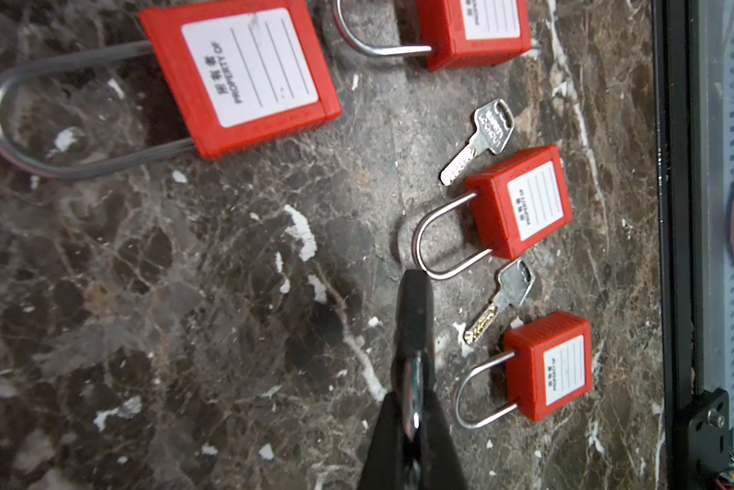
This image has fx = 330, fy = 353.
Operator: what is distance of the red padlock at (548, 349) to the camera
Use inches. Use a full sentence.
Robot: From the viewpoint of this photo, the red padlock at (548, 349) is 6.6 inches away.
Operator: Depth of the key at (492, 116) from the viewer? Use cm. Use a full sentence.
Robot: The camera is separated from the key at (492, 116) by 16.5 centimetres.
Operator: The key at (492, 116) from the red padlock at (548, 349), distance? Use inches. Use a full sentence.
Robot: From the key at (492, 116) to the red padlock at (548, 349) it is 4.4 inches.
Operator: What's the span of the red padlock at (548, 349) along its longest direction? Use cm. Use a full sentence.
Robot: The span of the red padlock at (548, 349) along its longest direction is 8.0 centimetres.
